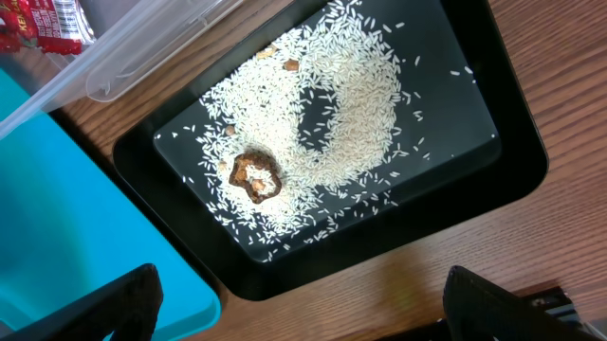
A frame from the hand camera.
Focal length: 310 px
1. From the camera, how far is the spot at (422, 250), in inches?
approximately 11.4in
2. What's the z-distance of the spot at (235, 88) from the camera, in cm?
approximately 23.9cm
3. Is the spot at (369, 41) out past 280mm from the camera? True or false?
false
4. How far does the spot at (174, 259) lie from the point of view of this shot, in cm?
approximately 33.2cm
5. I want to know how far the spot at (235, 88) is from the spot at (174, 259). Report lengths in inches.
approximately 8.0in
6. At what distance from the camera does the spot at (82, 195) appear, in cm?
approximately 30.8cm
